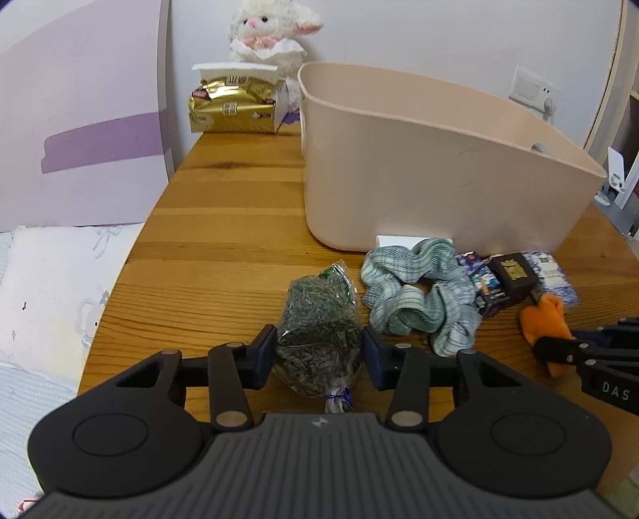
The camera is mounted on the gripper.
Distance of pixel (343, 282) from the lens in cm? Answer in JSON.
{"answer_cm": 15.1}
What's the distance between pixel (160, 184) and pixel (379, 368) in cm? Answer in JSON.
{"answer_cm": 59.1}
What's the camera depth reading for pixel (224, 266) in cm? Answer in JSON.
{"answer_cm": 21.5}
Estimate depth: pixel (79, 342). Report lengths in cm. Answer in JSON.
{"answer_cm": 41.9}
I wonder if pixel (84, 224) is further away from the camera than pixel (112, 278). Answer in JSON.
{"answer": true}
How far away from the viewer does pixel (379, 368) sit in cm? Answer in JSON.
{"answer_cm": 10.0}
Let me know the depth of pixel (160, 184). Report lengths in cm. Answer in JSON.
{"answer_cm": 53.8}
